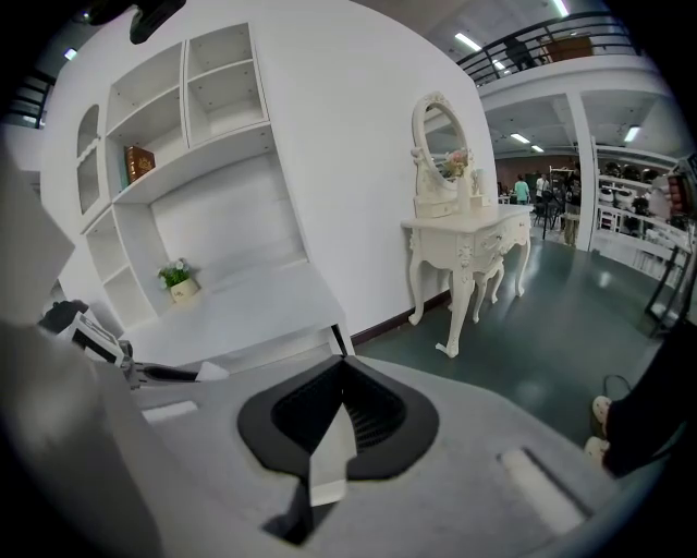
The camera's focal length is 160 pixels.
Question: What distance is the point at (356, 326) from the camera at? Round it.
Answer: About 1.09 meters

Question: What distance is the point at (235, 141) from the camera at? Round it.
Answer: About 0.41 meters

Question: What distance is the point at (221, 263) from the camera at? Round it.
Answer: About 0.69 meters

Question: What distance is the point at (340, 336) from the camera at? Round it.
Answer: About 0.32 meters

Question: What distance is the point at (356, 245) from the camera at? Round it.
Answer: About 0.91 meters

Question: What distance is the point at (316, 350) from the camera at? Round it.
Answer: About 0.37 meters

